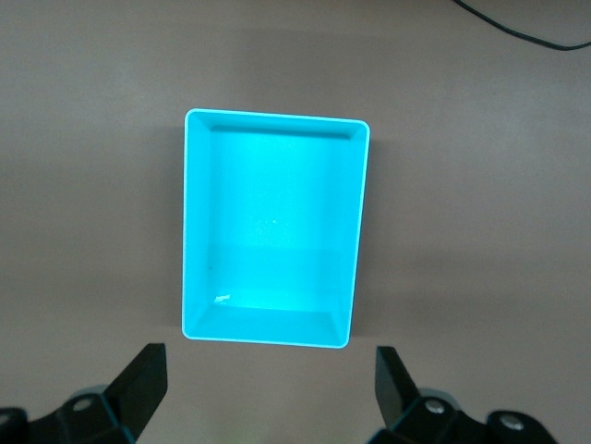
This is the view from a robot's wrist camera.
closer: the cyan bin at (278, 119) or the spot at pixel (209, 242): The cyan bin at (278, 119).
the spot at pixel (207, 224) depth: 56.1 cm.
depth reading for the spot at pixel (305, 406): 63.7 cm.
